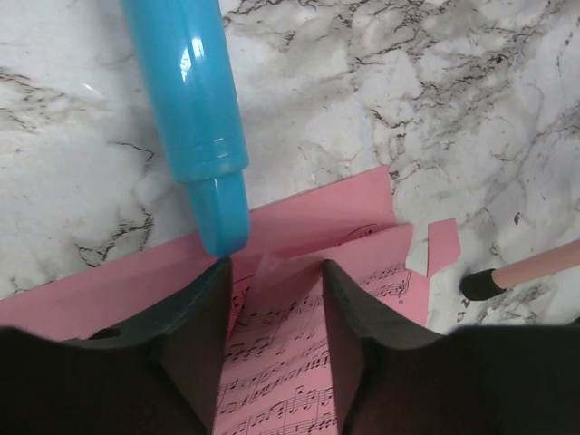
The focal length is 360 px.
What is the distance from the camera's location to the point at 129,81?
139 mm

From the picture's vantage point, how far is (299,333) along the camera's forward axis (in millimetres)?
181

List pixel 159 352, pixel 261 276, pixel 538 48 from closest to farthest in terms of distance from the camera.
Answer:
pixel 159 352, pixel 261 276, pixel 538 48

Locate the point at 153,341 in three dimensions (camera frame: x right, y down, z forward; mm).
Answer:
(-27, 23, 69)

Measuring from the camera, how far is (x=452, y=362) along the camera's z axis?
4.0 centimetres

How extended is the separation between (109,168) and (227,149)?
5.3cm

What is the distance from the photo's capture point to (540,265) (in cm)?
21.3

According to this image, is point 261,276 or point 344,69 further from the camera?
point 344,69

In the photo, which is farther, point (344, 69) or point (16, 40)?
point (344, 69)

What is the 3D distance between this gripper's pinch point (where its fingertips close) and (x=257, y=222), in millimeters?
32

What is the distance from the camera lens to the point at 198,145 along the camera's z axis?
0.120 metres

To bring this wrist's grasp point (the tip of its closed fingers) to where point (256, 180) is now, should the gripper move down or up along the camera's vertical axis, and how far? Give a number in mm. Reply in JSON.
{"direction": "up", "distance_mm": 39}

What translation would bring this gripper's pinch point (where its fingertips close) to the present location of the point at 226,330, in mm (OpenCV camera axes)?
(-20, 24, -9)

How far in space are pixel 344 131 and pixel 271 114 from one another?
43mm

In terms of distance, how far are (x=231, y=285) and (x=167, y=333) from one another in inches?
3.15

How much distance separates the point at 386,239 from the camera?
0.202m

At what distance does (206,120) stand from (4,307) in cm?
10.4

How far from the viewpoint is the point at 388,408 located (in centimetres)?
6.1

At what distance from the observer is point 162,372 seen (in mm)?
73

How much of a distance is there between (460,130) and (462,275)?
4.08 inches

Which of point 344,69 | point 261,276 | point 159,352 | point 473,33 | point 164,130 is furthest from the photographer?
point 473,33

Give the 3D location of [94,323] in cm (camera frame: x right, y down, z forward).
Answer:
(-8.2, 4.2, 14.6)

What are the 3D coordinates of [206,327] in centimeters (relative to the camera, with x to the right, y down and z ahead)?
(-2.6, 3.2, 10.8)

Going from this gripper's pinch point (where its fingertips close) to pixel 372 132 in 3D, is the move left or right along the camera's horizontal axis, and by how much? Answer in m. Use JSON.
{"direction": "right", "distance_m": 0.051}

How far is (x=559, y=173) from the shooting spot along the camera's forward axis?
0.968 ft

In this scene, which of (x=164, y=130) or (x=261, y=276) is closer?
(x=164, y=130)

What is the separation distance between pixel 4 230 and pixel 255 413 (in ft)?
0.468
